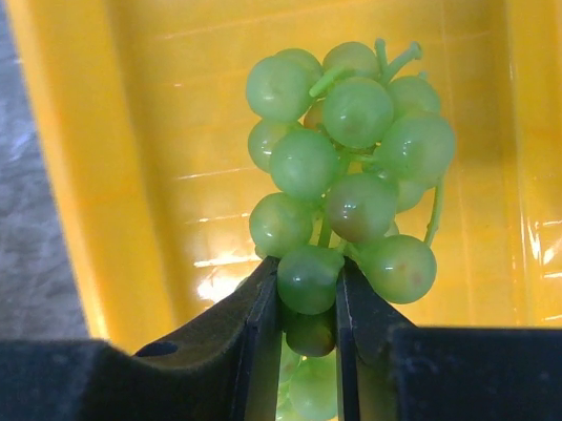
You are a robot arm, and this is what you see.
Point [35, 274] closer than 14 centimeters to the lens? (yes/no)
No.
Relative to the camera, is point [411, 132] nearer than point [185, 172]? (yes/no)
Yes.
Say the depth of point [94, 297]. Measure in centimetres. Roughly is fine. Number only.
24
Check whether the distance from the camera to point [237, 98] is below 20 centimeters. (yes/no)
No.
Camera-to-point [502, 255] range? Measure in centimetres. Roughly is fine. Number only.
25
